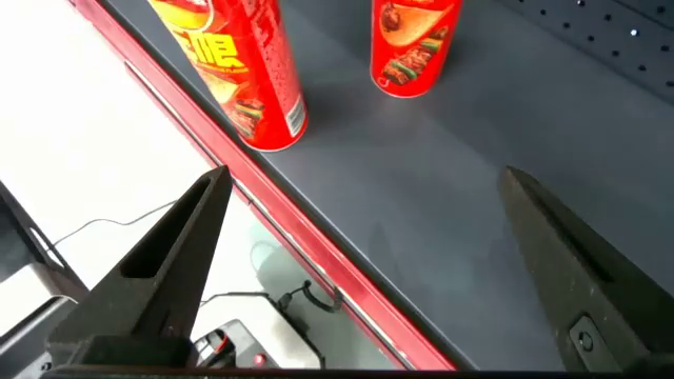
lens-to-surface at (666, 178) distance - 28 centimeters
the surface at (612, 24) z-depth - 30 centimeters
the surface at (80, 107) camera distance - 150 centimeters
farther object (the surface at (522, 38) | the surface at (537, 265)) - The surface at (522, 38)
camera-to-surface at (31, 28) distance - 164 centimeters
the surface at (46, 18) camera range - 166 centimeters
